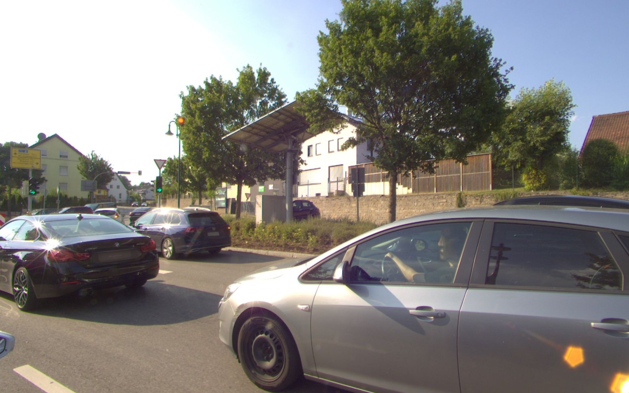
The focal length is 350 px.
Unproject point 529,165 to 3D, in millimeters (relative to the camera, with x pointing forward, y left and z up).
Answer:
(21045, -13246, 1812)

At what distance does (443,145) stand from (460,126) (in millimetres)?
622

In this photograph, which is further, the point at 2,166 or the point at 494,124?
the point at 2,166

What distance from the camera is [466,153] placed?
10.2 metres

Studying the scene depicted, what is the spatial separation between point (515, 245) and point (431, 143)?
8144 mm

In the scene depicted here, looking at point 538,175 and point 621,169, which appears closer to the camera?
point 621,169

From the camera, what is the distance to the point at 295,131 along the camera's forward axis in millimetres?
15329

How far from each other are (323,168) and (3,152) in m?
38.7

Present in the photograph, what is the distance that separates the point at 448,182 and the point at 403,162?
53.8 feet

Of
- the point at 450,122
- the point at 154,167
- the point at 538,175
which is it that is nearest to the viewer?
the point at 450,122

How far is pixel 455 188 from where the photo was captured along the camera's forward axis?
25.3 m

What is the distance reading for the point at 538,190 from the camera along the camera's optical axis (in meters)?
20.6

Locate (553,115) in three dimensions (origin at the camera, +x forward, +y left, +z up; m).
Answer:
(20.34, -14.21, 4.62)

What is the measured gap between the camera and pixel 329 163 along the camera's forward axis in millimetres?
39682

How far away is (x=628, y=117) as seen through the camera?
33975mm

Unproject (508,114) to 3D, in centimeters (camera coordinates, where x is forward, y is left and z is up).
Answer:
(907, -512, 209)

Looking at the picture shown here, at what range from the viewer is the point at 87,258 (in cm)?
509

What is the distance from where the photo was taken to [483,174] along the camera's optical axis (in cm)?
2389

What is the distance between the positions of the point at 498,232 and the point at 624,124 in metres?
43.1

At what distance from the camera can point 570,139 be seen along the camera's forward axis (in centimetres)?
2098

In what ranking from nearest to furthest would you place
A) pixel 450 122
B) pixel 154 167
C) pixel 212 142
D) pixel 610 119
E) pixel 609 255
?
pixel 609 255 → pixel 450 122 → pixel 212 142 → pixel 154 167 → pixel 610 119

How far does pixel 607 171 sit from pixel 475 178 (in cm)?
745
